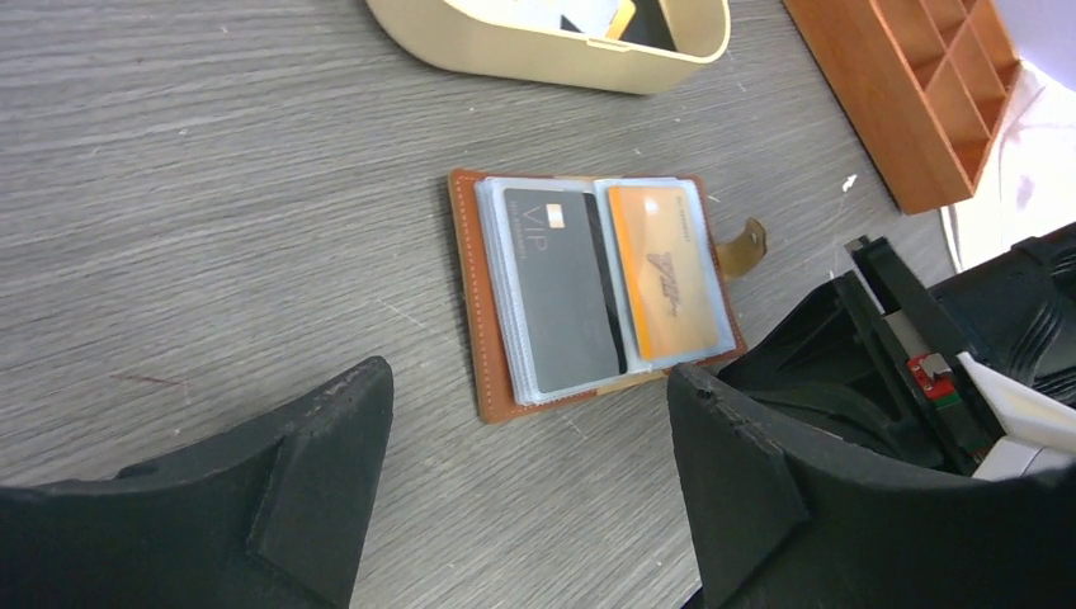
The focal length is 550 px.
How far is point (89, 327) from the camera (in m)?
0.157
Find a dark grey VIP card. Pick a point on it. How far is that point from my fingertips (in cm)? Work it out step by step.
Where the fingertips would meet: pixel (528, 374), depth ≈ 14.9 cm
Dark grey VIP card: pixel (576, 349), depth ≈ 23.3 cm
Forward = object depth - fingertip depth = 23.3 - 14.9 = 8.4 cm
Right of the fingertips ≈ 1.9 cm
Down from the fingertips ≈ 0.0 cm
Total distance = √(forward² + right² + down²) = √(8.4² + 1.9² + 0.0²) = 8.6 cm
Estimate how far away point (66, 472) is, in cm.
14.9
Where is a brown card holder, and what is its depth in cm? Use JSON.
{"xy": [499, 409], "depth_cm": 21.7}
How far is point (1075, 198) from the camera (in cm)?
51.2
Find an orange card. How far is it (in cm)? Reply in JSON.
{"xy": [666, 269], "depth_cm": 27.2}
